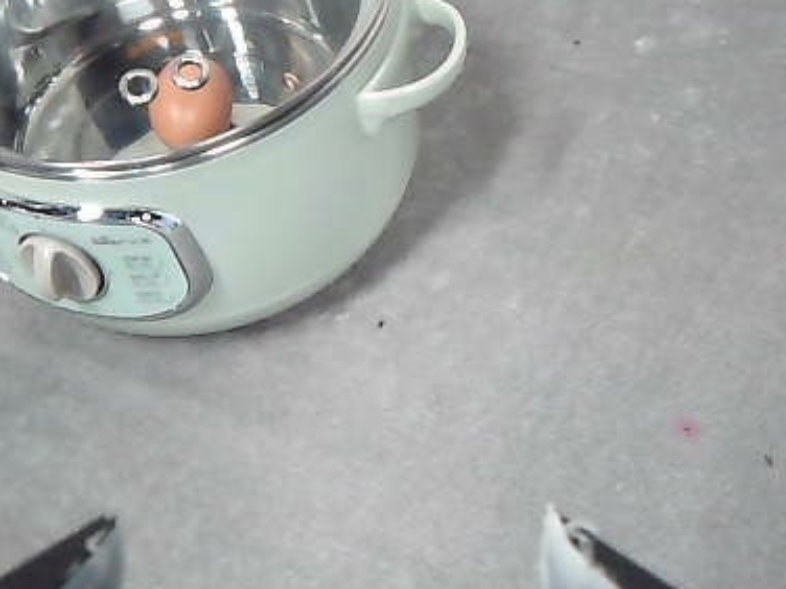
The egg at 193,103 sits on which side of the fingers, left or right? left
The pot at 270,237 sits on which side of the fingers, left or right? left
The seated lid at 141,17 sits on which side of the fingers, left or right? left
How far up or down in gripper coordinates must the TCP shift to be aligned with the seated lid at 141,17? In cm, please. Go 5.9 cm up.
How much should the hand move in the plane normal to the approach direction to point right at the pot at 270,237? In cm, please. The gripper should go 3.5 cm left and 3.1 cm down.
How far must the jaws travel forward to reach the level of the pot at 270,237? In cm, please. Estimated 30.4 cm.
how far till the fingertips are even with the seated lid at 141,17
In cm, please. Estimated 42.9 cm.
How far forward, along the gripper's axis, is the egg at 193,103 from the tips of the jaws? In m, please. Looks like 0.357 m.
